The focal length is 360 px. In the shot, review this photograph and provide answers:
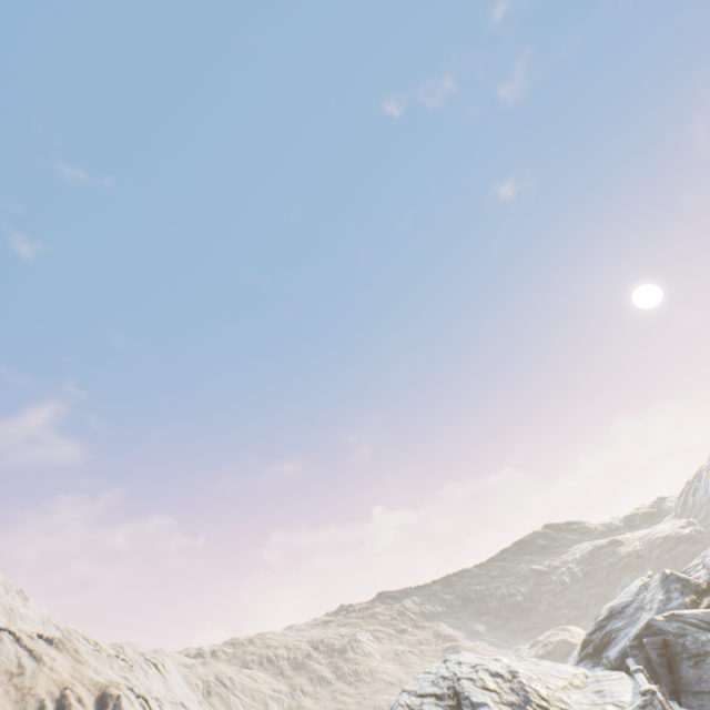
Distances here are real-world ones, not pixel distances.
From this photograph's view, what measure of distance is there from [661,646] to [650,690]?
10346 mm

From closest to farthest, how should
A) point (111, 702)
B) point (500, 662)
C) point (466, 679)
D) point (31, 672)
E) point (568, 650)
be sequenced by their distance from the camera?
point (466, 679) → point (500, 662) → point (111, 702) → point (31, 672) → point (568, 650)

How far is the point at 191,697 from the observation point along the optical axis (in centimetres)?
6100

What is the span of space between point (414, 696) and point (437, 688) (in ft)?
5.51

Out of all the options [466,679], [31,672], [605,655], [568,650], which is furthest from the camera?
[568,650]

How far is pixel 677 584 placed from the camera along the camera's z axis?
2958cm

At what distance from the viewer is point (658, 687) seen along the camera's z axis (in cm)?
2178

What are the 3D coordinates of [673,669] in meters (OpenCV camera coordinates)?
(20.57, 20.28, 22.89)

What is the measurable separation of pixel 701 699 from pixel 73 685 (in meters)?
50.8

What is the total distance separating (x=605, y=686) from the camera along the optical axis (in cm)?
2297

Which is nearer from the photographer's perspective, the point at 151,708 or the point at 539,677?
the point at 539,677

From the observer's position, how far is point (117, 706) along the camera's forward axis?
32.1 meters

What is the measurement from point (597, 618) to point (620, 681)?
1337cm

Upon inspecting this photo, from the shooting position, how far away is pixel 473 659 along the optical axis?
93.2 feet

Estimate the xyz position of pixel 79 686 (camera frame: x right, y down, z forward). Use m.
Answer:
(-26.79, 32.18, 34.50)

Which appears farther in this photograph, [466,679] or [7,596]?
[7,596]

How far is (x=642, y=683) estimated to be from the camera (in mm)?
19016

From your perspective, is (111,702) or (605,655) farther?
(111,702)

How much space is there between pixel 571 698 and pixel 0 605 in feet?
225

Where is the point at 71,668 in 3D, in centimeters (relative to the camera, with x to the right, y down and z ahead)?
(-2964, 3277, 3712)

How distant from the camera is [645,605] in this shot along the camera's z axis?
29359 mm

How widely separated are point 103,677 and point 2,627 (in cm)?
1481

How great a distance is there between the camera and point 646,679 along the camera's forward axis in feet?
67.9
